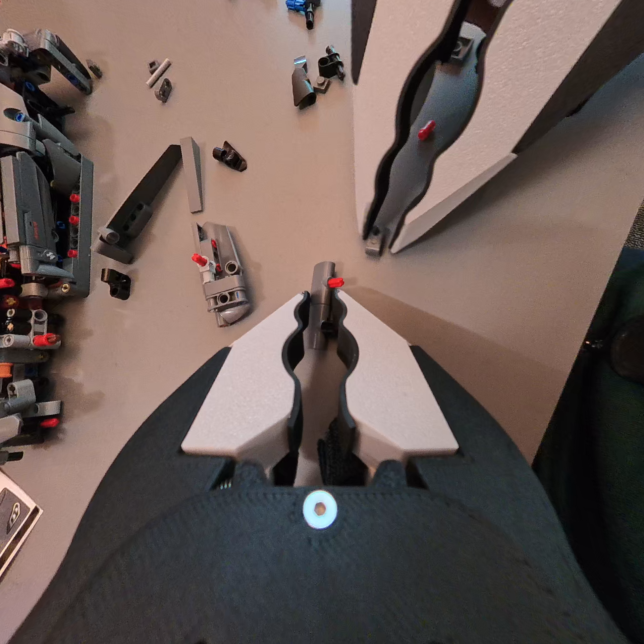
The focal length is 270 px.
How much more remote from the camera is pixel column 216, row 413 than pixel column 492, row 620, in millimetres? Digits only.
33
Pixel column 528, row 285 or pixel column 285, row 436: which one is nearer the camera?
pixel column 285, row 436
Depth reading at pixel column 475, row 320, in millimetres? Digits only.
140
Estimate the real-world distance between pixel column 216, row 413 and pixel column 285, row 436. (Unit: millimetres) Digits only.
19
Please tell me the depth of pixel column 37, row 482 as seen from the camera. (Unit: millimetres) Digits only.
166
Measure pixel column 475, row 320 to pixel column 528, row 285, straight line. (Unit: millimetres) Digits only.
32
